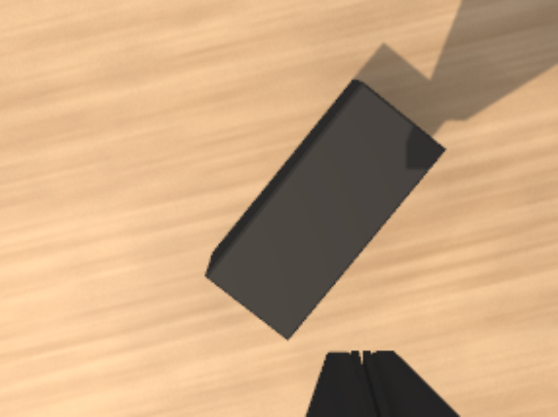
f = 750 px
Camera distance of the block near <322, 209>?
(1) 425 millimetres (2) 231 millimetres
2
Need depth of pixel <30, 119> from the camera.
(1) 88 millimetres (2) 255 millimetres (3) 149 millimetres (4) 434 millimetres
2
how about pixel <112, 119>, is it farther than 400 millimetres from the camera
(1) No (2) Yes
1
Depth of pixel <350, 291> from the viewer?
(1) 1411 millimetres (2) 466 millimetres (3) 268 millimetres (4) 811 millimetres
3
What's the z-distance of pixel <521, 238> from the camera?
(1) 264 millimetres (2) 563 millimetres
1
